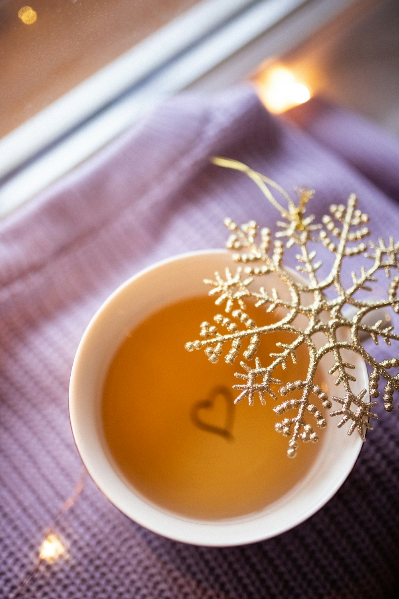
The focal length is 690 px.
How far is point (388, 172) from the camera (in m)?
0.309
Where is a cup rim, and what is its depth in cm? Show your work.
Pixel: (161, 515)
Edge pixels: (78, 347), (276, 534)
Size in the image = √((276 − 78)² + (534 − 347)²) = 272 px
True size ≈ 8.5 cm
Depth = focal length × true size / size in the image = 690 × 8.5 / 272 = 21.6 cm
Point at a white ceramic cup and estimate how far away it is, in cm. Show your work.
Pixel: (95, 447)
Edge pixels: (98, 310), (289, 528)
Size in the image = √((289 − 98)² + (528 − 310)²) = 290 px
True size ≈ 9.4 cm
Depth = focal length × true size / size in the image = 690 × 9.4 / 290 = 22.4 cm
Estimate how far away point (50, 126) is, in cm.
30.7
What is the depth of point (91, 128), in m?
0.320
